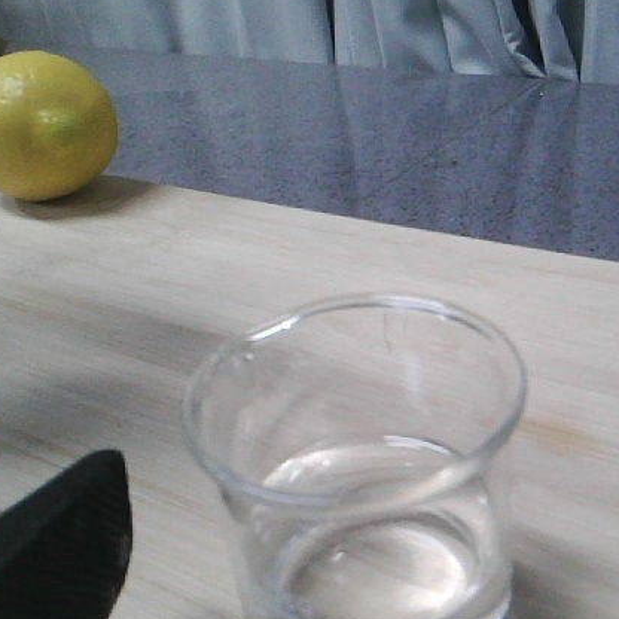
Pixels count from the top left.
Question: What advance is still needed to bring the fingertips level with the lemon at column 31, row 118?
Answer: 21.2cm.

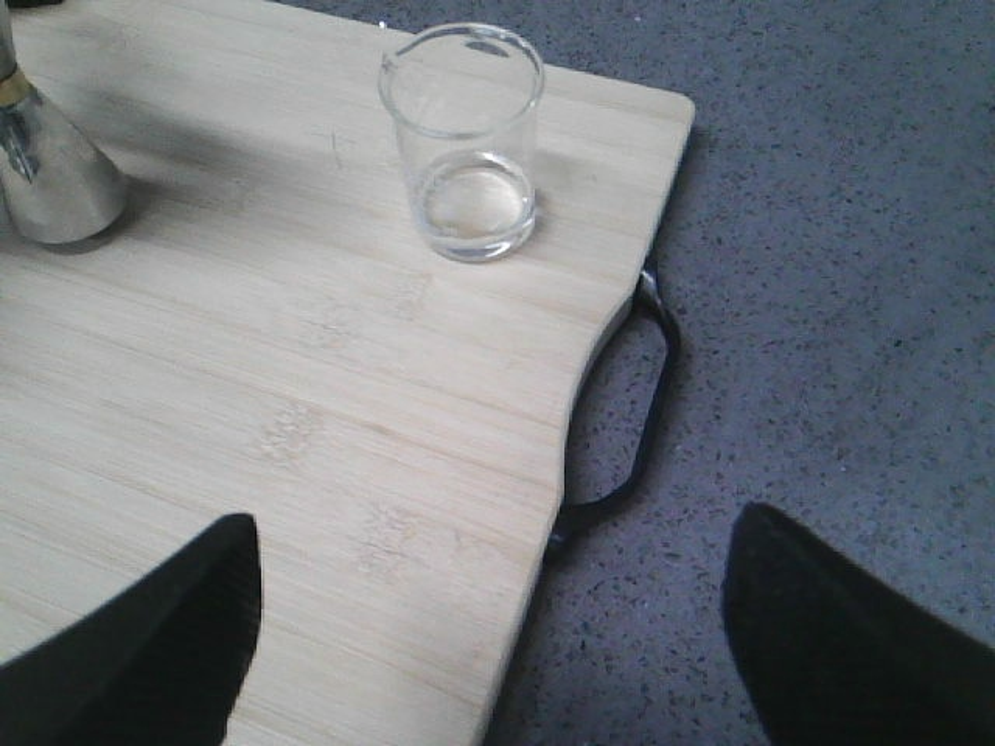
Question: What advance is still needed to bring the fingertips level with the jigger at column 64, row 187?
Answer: 16.5cm.

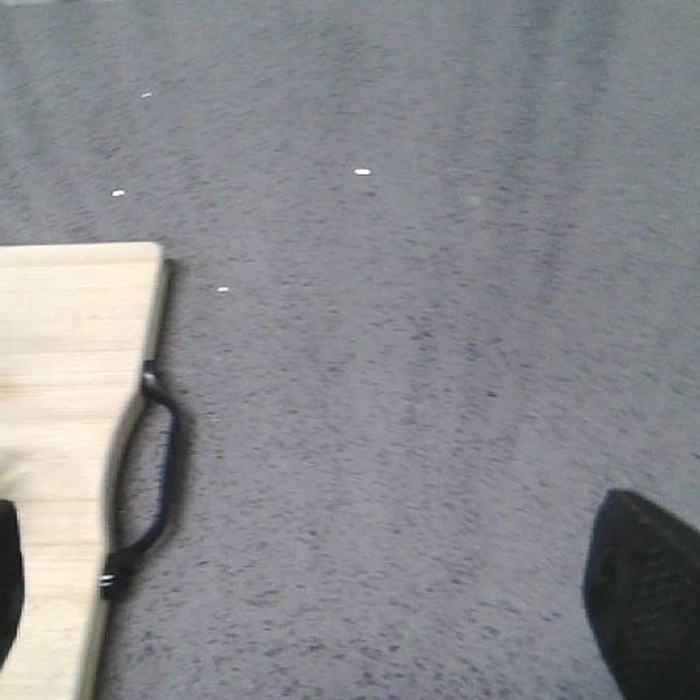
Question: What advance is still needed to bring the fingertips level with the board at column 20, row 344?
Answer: 25.1cm.

